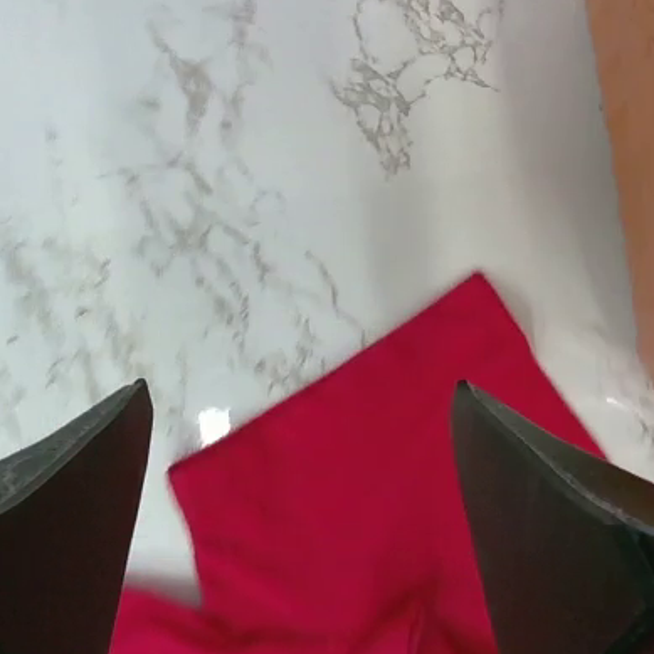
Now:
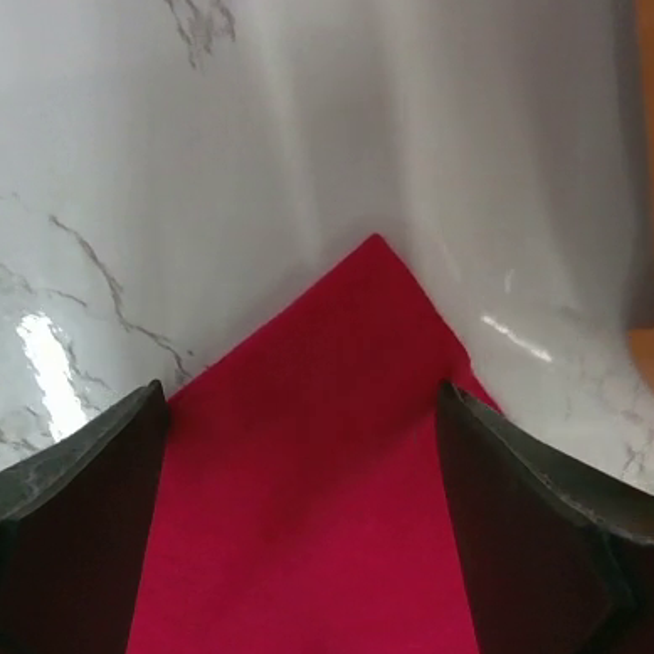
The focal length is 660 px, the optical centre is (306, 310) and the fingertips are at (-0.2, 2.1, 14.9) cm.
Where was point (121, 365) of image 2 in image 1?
[333, 333]
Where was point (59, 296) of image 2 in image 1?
[305, 294]
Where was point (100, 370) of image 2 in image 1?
[322, 335]
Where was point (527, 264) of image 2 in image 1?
[571, 296]
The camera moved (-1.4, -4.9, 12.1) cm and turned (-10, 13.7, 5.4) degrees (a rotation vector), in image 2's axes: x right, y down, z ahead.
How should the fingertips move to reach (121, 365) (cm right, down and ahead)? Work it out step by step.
Same point in image 1: (333, 333)
Lens distortion: small
With the camera's turn undone = (333, 333) rotated by (10, -13.7, -5.4) degrees = (169, 221)
Parallax in y = 221 - 365 = -144 px
Pixels from centre = 221 - 310 = -89 px
Depth = (focal length · move down - pixels from centre · move ahead) / parallax = (660 · (-4.9) - (-89) · 12.1) / (-144) = (-3234 - (-1076.9)) / (-144) = -2157.1 / (-144) = 15.0 cm
Right of the camera = (x - centre x) · depth / focal length = (121 - 306) · 15.0 / 660 = -4.2 cm
Down from the camera = (y - centre y) · depth / focal length = (365 - 310) · 15.0 / 660 = 1.2 cm
From the fingertips = (right, down, depth) - fingertips = (-4.2, 1.2, 15.0) - (-0.2, 2.1, 14.9) = (-4.0, -0.9, 0.1) cm
Would the fingertips close on that exact spot? maybe
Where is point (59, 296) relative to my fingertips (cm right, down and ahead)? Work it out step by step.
Same point in image 1: (305, 294)
Lens distortion: small
With the camera's turn undone = (305, 294) rotated by (10, -13.7, -5.4) degrees = (135, 182)
Parallax in y = 182 - 296 = -114 px
Pixels from centre = 182 - 310 = -128 px
Depth = (focal length · move down - pixels from centre · move ahead) / parallax = (660 · (-4.9) - (-128) · 12.1) / (-114) = (-3234 - (-1548.8)) / (-114) = -1685.2 / (-114) = 14.8 cm
Right of the camera = (x - centre x) · depth / focal length = (59 - 306) · 14.8 / 660 = -5.5 cm
Down from the camera = (y - centre y) · depth / focal length = (296 - 310) · 14.8 / 660 = -0.3 cm
From the fingertips = (right, down, depth) - fingertips = (-5.5, -0.3, 14.8) - (-0.2, 2.1, 14.9) = (-5.3, -2.4, -0.1) cm
Would the fingertips close on that exact spot? no
